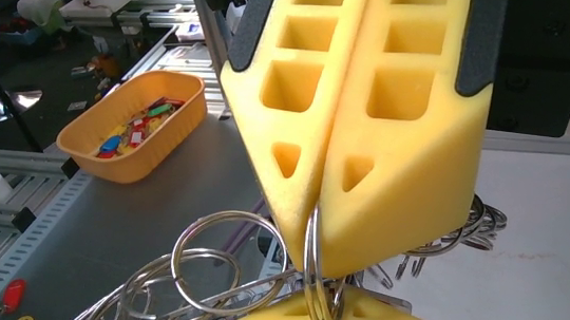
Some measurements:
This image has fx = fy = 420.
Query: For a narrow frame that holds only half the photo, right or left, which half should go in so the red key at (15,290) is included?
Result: left
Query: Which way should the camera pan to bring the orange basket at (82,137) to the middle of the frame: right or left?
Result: left
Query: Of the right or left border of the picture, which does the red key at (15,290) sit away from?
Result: right
